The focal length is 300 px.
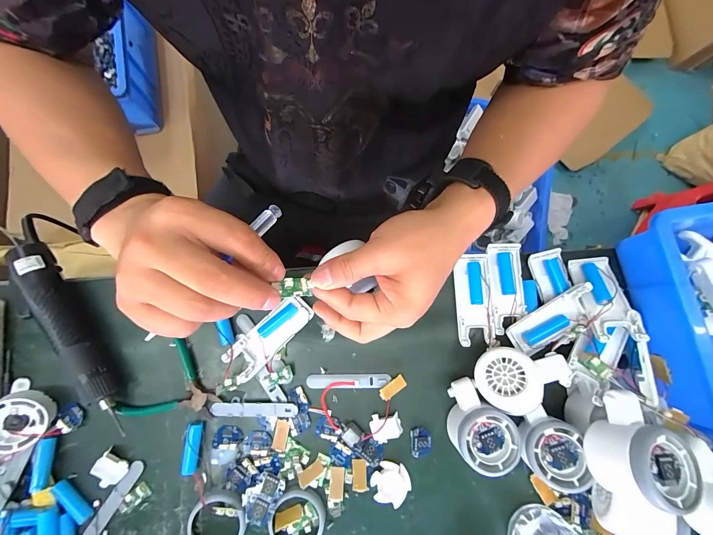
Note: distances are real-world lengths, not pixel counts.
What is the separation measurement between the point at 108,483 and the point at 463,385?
389mm

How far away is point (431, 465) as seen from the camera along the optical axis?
33.2 cm

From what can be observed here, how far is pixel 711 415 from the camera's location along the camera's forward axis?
279 mm

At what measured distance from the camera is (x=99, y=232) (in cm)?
23.6

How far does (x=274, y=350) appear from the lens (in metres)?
0.336

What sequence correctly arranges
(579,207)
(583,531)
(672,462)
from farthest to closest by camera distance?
(579,207) → (583,531) → (672,462)

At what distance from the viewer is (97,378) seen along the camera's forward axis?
1.053 feet

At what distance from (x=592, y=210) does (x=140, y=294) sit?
143.5 centimetres

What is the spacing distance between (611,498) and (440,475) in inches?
6.17

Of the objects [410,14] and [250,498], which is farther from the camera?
[250,498]

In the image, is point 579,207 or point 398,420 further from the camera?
point 579,207

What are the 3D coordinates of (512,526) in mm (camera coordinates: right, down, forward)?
(165, 273, 320)

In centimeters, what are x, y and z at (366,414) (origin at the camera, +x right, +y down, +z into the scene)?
(1.2, 16.5, 34.1)

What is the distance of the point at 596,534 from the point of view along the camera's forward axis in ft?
1.044

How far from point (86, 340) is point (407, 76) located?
41.7 cm

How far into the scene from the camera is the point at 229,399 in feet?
1.121

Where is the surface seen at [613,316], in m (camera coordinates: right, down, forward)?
(0.271, 0.052, 0.320)

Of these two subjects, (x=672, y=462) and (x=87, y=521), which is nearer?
(x=672, y=462)

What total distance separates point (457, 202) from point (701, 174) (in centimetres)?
140.6

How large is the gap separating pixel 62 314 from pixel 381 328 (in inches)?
13.50

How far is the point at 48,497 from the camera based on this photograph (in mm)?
319

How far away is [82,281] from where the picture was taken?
36.4 centimetres

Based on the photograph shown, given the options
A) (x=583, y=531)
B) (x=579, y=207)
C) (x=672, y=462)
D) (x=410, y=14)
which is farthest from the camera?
(x=579, y=207)
